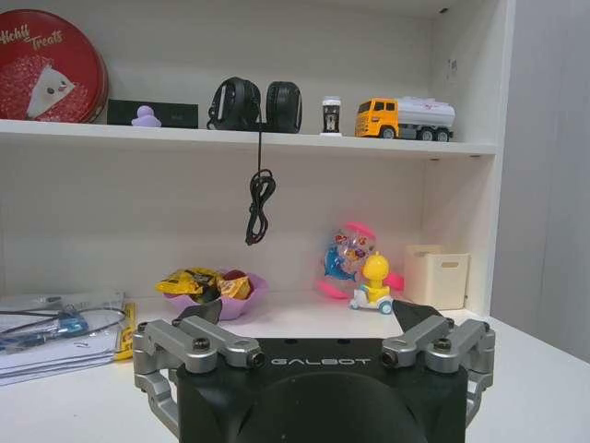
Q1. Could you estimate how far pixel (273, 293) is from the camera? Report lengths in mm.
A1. 850mm.

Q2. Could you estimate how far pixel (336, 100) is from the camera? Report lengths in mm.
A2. 667mm.

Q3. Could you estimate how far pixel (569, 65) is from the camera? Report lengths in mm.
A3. 1000mm.

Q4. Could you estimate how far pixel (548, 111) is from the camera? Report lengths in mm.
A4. 1018mm.

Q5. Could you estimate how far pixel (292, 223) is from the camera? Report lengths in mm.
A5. 865mm.

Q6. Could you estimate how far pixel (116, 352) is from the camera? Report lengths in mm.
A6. 529mm.

